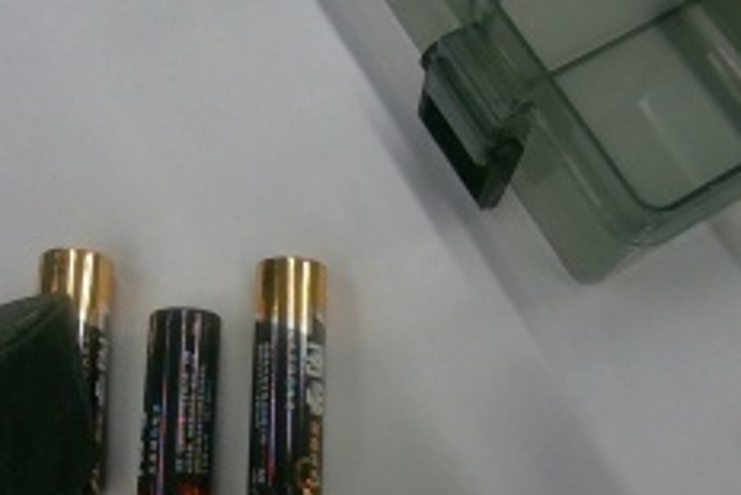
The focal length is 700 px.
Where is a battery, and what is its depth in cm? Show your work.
Pixel: (282, 426)
Edge pixels: (255, 383), (325, 387)
Size in pixels = √((325 - 255)² + (387 - 383)²) = 70 px
True size ≈ 1.3 cm
Distance = focal length × true size / size in pixels = 700 × 1.3 / 70 = 13.0 cm
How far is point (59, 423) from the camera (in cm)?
8.2
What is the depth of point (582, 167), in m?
0.114
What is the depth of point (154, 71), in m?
0.160
